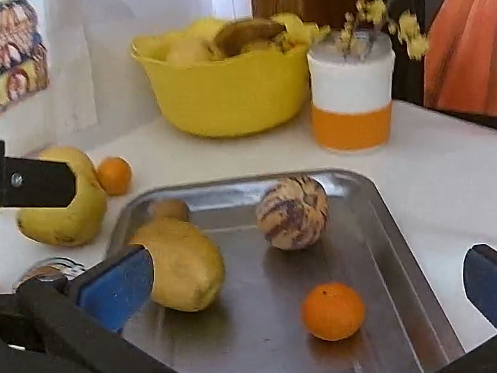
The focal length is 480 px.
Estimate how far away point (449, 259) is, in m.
0.309
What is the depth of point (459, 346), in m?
0.224
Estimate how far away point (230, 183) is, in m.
0.397
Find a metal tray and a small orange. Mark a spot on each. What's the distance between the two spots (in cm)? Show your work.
Metal tray: at (250, 332), depth ≈ 26.2 cm
Small orange: at (333, 309), depth ≈ 24.6 cm
Offset in the image plane ≈ 5.1 cm
Depth offset = 26.2 - 24.6 = 1.6 cm
Total distance = sqrt(offset in the image plane^2 + depth offset^2) = sqrt(5.1^2 + 1.6^2) = 5.3 cm
